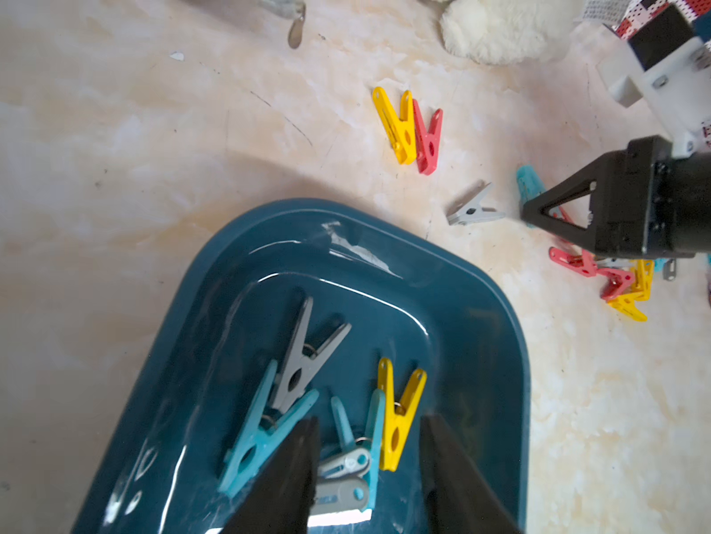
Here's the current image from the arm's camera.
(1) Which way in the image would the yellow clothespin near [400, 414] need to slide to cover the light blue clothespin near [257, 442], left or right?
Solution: left
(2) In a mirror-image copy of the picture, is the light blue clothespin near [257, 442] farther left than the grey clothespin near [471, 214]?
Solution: no
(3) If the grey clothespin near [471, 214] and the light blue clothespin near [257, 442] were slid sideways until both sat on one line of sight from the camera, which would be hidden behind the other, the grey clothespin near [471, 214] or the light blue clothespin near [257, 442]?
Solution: the grey clothespin
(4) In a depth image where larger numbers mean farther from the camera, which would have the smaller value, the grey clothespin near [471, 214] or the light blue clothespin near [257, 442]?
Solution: the light blue clothespin
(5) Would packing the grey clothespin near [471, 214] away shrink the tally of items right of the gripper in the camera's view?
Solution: yes
